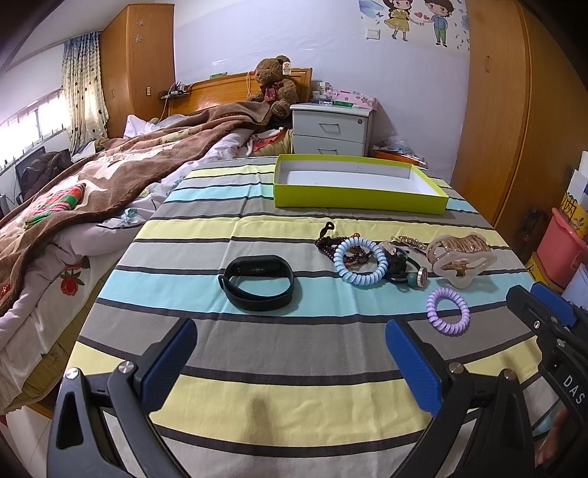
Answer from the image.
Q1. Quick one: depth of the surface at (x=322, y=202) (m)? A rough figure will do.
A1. 0.30

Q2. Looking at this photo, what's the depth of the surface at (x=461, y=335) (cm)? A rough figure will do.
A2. 15

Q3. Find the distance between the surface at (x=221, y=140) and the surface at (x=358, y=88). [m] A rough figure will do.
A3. 1.03

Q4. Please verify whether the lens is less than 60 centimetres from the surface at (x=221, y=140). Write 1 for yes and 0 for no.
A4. 0

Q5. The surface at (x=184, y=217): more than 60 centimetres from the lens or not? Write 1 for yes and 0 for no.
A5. 0

